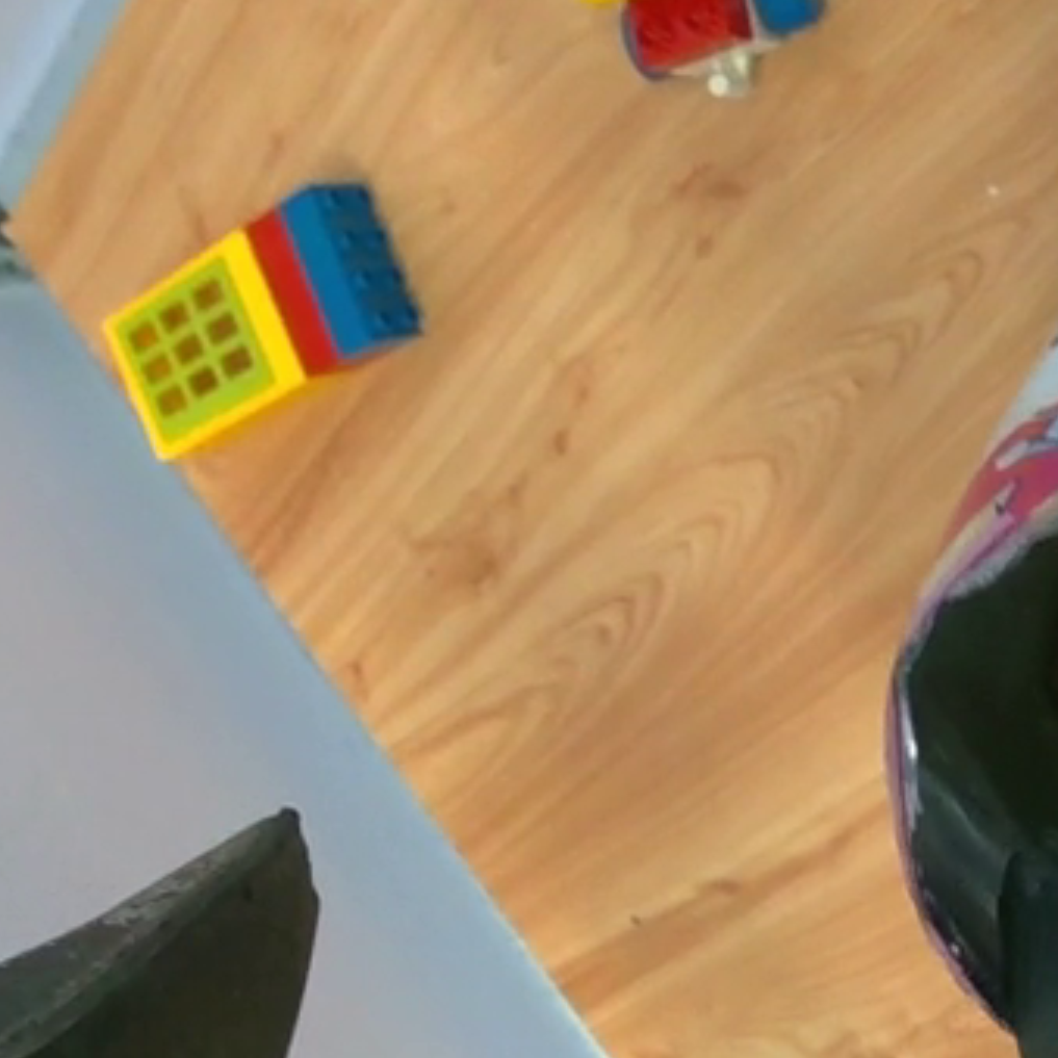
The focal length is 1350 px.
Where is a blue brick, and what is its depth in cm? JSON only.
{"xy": [335, 226], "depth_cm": 51.2}
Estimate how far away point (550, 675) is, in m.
0.56
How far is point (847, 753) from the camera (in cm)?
50.7
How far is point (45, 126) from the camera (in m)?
0.61
